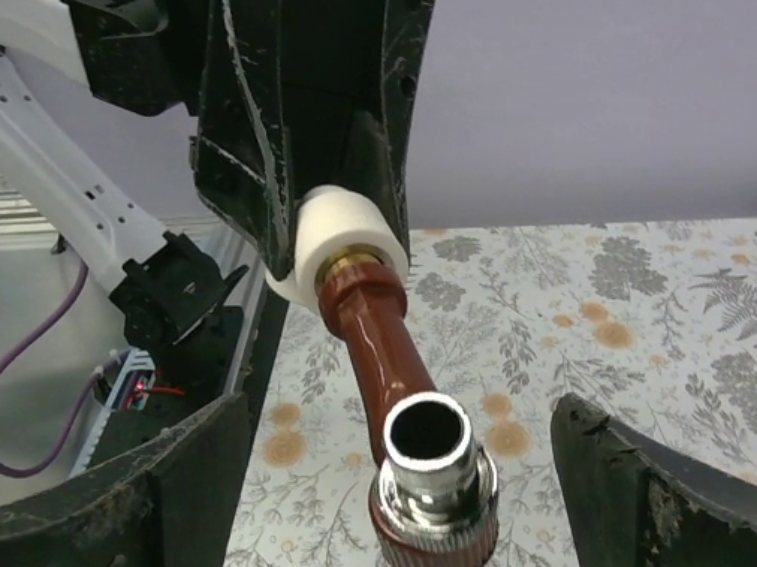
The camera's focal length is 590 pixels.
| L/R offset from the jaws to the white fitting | 0.8 inches to the left |
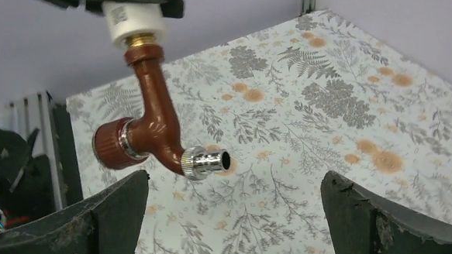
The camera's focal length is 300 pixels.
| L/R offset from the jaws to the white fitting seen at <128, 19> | 2.7 inches to the left |
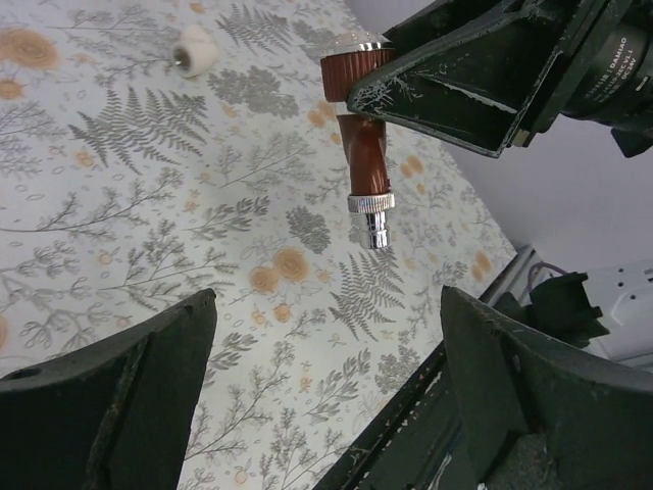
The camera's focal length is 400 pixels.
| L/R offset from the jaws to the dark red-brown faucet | 0.5 inches to the right |
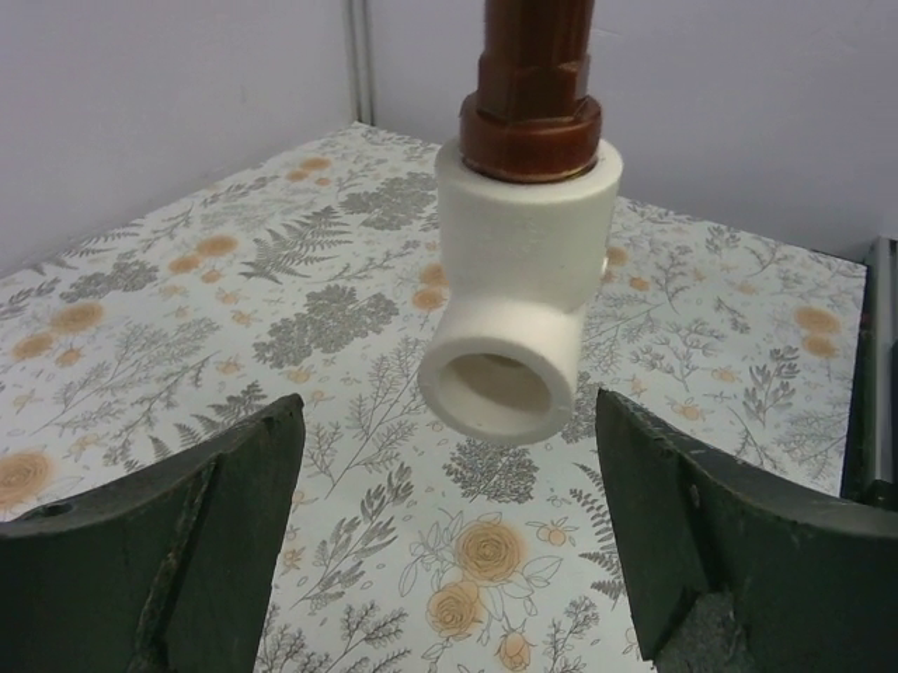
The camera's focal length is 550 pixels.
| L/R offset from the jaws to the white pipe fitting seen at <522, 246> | 0.6 inches to the right |
